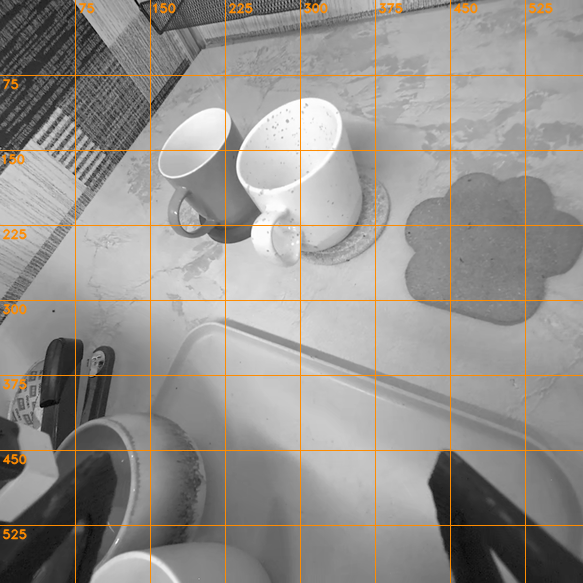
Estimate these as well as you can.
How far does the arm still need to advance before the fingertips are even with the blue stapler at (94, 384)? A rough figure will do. Around 22 cm
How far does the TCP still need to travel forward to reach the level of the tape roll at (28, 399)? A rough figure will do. Around 23 cm
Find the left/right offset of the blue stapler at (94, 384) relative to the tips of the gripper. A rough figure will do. 19 cm left
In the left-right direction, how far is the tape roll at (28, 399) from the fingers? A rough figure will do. 28 cm left
